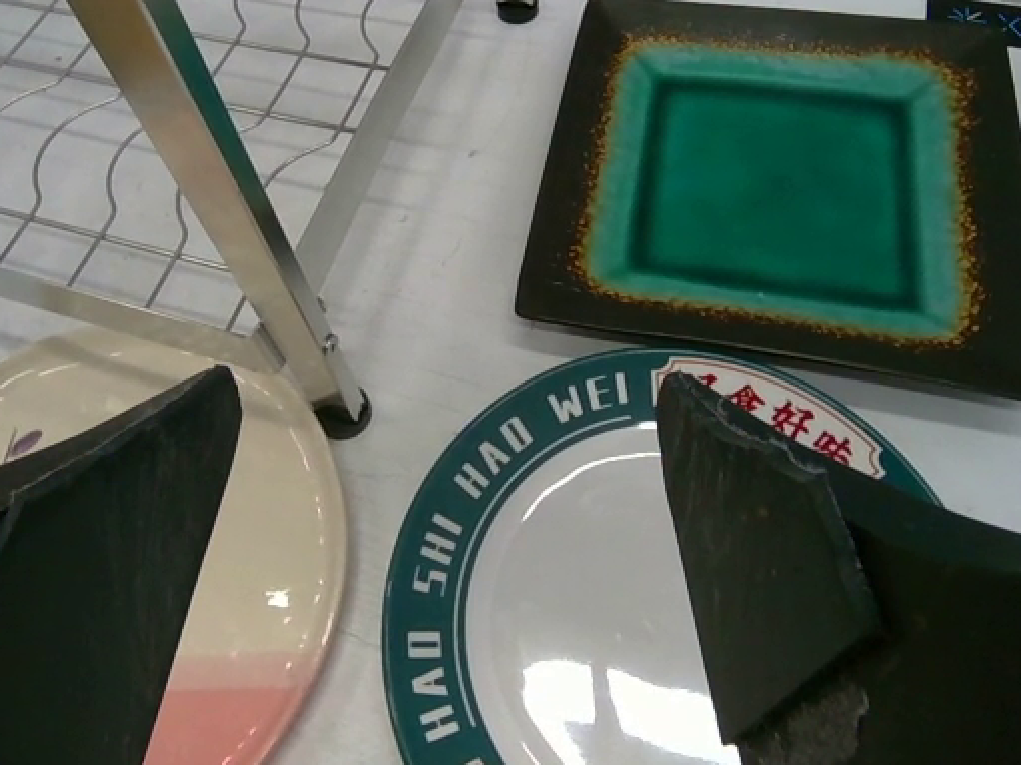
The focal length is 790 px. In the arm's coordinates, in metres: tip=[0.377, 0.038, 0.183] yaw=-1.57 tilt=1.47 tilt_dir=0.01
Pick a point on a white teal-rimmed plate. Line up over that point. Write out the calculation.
White teal-rimmed plate: pixel (543, 653)
Where the gripper would land: (496, 593)
Gap right in the image ≈ 0.016 m
Gap up in the image ≈ -0.020 m
Image right, in the arm's axes = (cos(yaw), sin(yaw)) = (cos(-1.57), sin(-1.57)) = (0.001, -1.000)
Image up, in the arm's axes = (-sin(yaw), cos(yaw)) = (1.000, 0.001)
Move = gap right × image right + gap up × image up = 0.016 × (0.001, -1.000) + (-0.020) × (1.000, 0.001) = (-0.020, -0.016) m
Goal = tip + move = (0.377, 0.038) + (-0.020, -0.016) = (0.357, 0.022) m
Length of the move = √((-0.020)² + (-0.016)²) = 0.026 m
Lined up before the move (within 0.02 m)? 0.026 ≥ 0.02, so no
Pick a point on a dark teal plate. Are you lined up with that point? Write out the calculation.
Dark teal plate: pixel (795, 183)
Where the gripper would land: (496, 593)
Gap right in the image ≈ 0.138 m
Gap up in the image ≈ 0.178 m
Image right, in the arm's axes = (cos(yaw), sin(yaw)) = (cos(-1.57), sin(-1.57)) = (0.001, -1.000)
Image up, in the arm's axes = (-sin(yaw), cos(yaw)) = (1.000, 0.001)
Move = gap right × image right + gap up × image up = 0.138 × (0.001, -1.000) + 0.178 × (1.000, 0.001) = (0.178, -0.138) m
Goal = tip + move = (0.377, 0.038) + (0.178, -0.138) = (0.555, -0.100) m
Length of the move = √(0.178² + (-0.138)²) = 0.225 m
Lined up (within 0.02 m)? 0.225 ≥ 0.02, so no
